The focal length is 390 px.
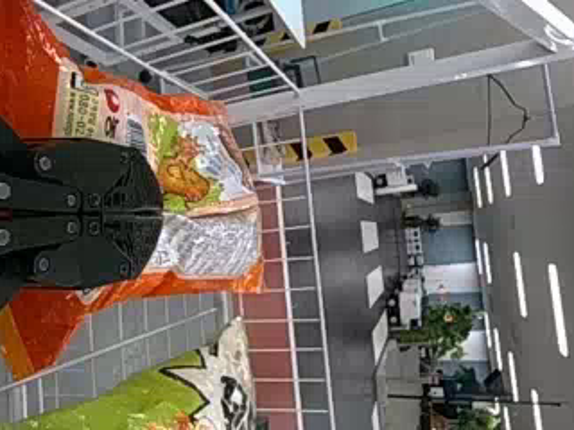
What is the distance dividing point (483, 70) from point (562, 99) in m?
1.734

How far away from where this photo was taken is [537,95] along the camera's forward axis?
1661 mm

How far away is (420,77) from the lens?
31.3 centimetres

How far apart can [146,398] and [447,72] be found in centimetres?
30.8

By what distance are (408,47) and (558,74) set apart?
0.660 meters

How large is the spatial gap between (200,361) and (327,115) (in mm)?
1861

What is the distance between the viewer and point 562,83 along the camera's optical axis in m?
1.636

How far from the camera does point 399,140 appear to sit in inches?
74.42

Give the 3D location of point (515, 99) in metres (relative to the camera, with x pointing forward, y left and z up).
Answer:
(1.692, -1.013, 0.513)

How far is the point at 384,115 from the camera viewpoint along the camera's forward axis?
1909mm

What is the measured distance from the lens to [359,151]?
1956 millimetres

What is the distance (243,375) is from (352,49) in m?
1.910

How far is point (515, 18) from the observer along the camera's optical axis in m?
0.226

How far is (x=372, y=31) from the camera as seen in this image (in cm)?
193.2

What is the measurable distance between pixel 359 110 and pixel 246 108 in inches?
66.42

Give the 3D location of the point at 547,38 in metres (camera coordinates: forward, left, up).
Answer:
(0.254, -0.175, 0.118)

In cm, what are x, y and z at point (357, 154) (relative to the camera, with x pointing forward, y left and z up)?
(196.7, -35.9, 30.5)

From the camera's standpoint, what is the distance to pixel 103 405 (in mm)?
192
